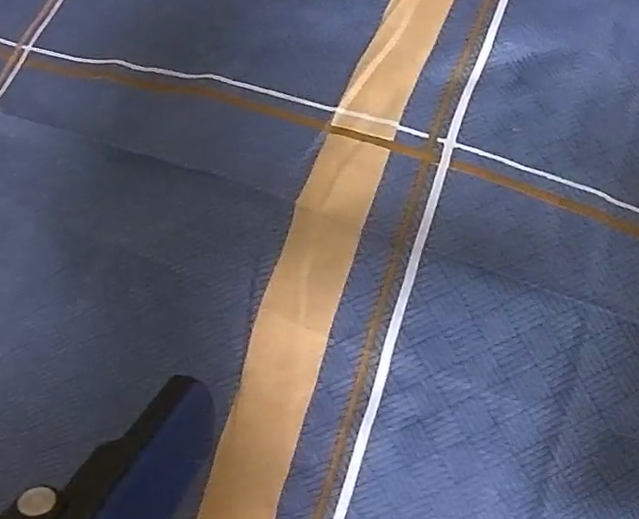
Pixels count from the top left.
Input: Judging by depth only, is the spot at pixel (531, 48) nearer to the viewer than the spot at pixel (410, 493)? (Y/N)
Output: N.
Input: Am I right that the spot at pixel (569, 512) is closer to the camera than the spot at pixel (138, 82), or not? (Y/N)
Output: Y.
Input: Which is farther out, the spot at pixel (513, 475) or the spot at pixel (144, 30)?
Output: The spot at pixel (144, 30).
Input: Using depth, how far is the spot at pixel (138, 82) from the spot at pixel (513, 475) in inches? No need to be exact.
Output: 9 in.
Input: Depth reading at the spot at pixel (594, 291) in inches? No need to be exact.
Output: 7 in.
